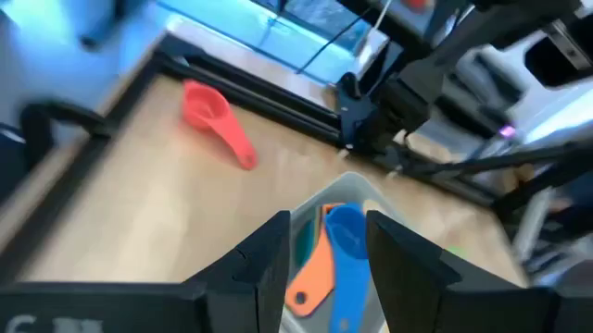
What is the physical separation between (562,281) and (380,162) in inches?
45.75

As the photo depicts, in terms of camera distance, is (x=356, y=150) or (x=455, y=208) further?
(x=455, y=208)

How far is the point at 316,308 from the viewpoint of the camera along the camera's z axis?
260 millimetres

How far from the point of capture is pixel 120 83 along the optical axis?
0.35 metres

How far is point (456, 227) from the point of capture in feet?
1.82

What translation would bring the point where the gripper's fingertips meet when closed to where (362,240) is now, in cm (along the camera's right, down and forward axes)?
(6.0, 5.8, 22.1)

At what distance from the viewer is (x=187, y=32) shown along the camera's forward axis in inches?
19.20

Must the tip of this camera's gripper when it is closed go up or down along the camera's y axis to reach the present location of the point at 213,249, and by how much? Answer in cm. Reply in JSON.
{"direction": "down", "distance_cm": 6.1}

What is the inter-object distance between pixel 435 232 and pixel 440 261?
0.50 m

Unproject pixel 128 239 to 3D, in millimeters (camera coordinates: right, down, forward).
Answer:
(-154, 62, 268)

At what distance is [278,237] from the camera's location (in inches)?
3.22

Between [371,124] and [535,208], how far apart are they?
39.6 centimetres

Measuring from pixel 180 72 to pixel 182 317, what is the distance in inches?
17.33

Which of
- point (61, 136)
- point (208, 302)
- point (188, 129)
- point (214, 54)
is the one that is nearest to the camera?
point (208, 302)

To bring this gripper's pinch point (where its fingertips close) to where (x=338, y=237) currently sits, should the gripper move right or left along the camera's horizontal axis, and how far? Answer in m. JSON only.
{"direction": "right", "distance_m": 0.033}

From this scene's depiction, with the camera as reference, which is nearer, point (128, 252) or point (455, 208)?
point (128, 252)

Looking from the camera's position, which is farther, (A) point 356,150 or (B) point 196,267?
(A) point 356,150

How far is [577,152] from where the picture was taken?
51.3cm

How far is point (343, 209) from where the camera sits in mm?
327

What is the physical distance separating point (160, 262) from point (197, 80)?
265 millimetres

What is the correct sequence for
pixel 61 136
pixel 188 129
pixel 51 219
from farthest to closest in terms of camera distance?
pixel 188 129 → pixel 61 136 → pixel 51 219

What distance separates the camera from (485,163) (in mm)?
553

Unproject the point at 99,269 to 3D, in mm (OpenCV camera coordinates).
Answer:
(-163, 82, 243)

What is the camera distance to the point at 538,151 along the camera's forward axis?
1.743ft

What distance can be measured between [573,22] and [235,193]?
1.090ft

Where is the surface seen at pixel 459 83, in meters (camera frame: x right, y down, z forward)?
(0.499, -0.270, 0.932)

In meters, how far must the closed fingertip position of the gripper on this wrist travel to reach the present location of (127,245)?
0.23
